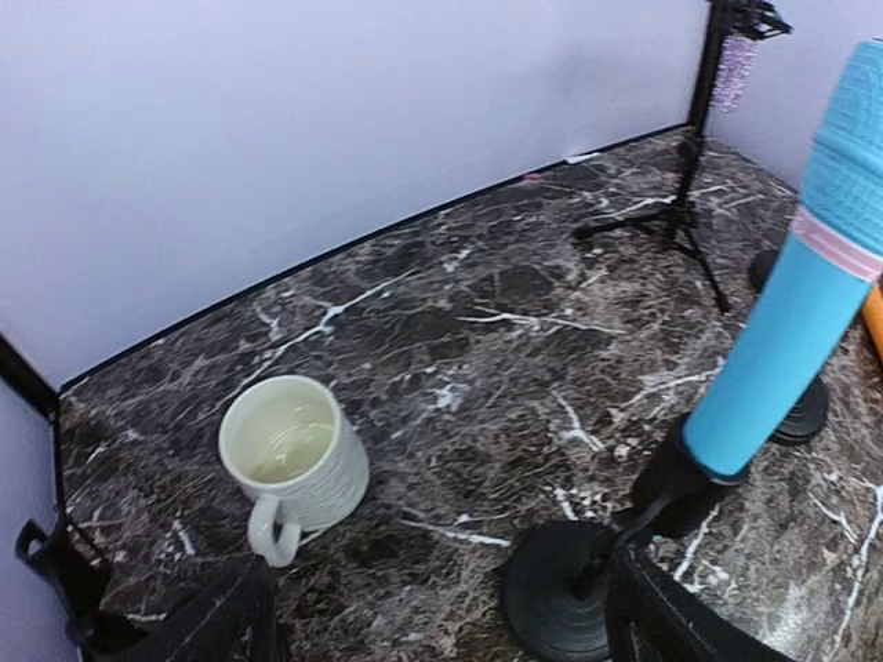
Before approaching the microphone at (829, 265), how far must I move horizontally and vertically to be lined up? (in centimeters)
11.9 cm to the right and 6.2 cm up in the gripper's frame.
What lateral correction lines the TCP up with the cream mug at (293, 451)? (in centimeters)
Best guess: 11.8 cm to the left.
How far past the fingertips, in the pointing direction, is the cream mug at (293, 451)? (in centimeters)
24.0 cm from the fingertips.
